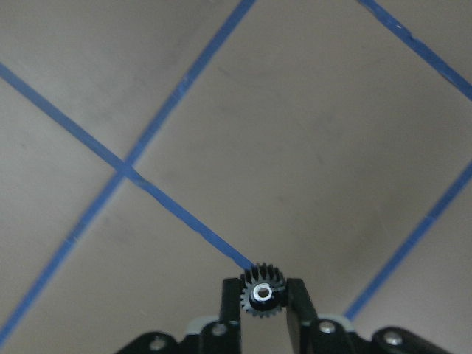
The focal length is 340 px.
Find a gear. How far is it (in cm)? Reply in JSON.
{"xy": [262, 282], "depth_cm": 15.0}
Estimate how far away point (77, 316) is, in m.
0.321
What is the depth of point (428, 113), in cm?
29.3
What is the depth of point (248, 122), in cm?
29.8
